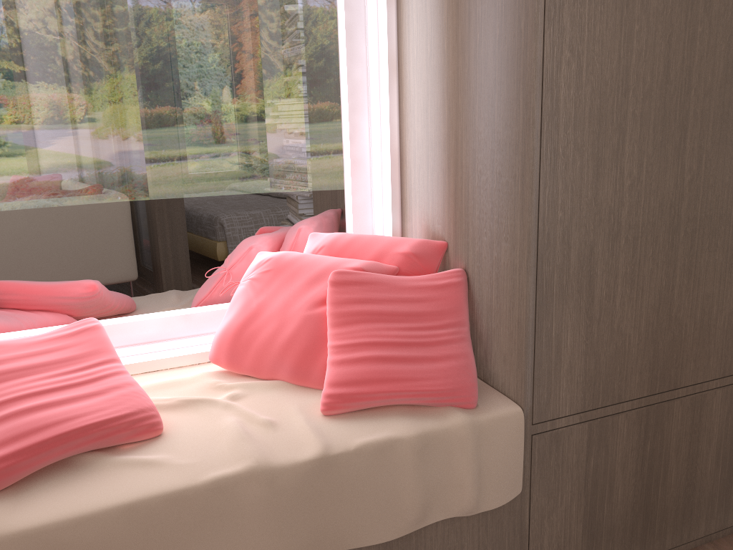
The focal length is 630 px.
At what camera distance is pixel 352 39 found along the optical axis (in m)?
1.78

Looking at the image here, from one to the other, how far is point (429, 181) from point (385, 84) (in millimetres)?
322

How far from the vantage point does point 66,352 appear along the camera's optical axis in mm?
1355

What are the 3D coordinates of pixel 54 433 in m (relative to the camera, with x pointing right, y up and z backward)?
(-0.57, -0.29, -1.15)

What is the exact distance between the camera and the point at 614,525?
1567 mm

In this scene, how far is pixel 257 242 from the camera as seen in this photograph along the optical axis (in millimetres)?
1814

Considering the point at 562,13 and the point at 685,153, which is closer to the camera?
the point at 562,13

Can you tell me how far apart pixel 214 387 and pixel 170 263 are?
41 centimetres

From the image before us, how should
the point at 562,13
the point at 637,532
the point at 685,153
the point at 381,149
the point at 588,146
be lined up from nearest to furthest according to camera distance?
the point at 562,13, the point at 588,146, the point at 685,153, the point at 637,532, the point at 381,149

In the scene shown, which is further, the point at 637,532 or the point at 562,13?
the point at 637,532

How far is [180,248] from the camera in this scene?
1736 mm

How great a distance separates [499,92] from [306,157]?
67 centimetres

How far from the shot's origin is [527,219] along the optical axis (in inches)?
50.7

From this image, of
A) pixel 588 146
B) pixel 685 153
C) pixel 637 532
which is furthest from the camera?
pixel 637 532

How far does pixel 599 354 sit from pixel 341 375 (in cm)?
58

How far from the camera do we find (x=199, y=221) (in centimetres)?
174

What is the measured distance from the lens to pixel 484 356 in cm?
150

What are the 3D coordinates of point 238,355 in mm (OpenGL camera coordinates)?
(-314, -198, -1560)

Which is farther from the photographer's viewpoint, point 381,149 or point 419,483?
point 381,149

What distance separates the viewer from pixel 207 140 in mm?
1706

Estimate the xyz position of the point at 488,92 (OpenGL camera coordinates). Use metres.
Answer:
(0.26, 0.39, -1.36)

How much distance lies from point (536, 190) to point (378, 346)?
1.54 feet

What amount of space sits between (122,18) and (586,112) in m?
1.13
